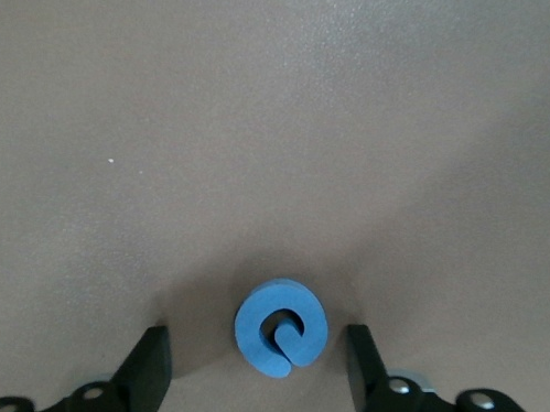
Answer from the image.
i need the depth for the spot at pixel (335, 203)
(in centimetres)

15.1

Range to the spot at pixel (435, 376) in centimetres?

15.7

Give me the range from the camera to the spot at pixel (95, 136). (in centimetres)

15.2

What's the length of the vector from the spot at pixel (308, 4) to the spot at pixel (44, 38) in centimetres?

9.4

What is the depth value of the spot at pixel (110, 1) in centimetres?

14.7

